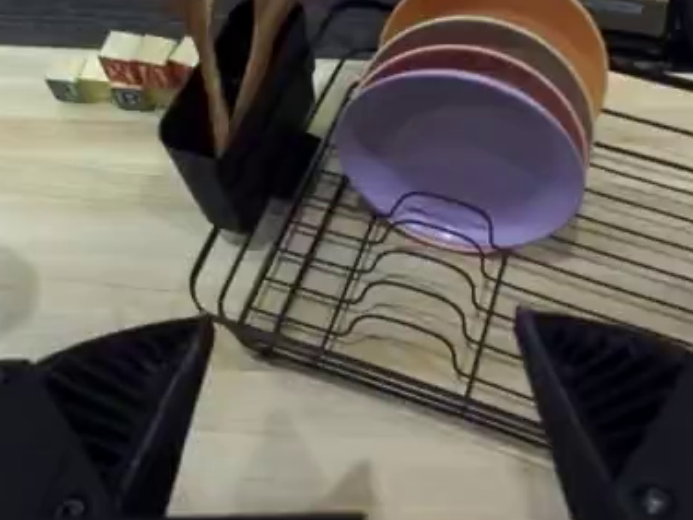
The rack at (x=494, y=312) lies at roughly 51.8 centimeters from the camera.
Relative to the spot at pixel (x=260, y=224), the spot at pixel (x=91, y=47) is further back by 114.8 centimeters.
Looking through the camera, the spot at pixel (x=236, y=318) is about 52.4 centimeters away.
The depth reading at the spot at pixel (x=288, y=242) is 55.3 centimeters.
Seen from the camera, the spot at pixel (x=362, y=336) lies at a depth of 51.4 centimeters.
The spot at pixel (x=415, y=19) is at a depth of 50.7 centimeters.
